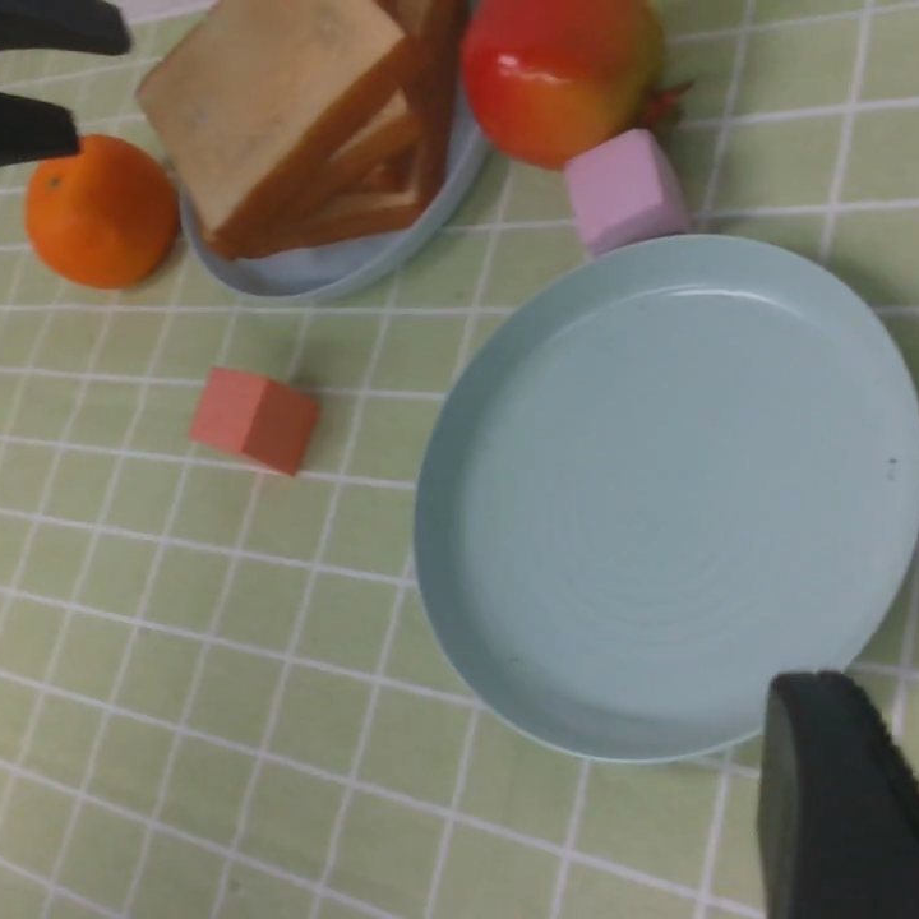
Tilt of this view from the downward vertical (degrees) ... 40
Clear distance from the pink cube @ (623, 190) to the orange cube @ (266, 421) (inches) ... 5.8
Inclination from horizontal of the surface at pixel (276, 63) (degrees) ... 2
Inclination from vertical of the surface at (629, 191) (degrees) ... 86
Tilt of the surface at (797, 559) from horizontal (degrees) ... 1
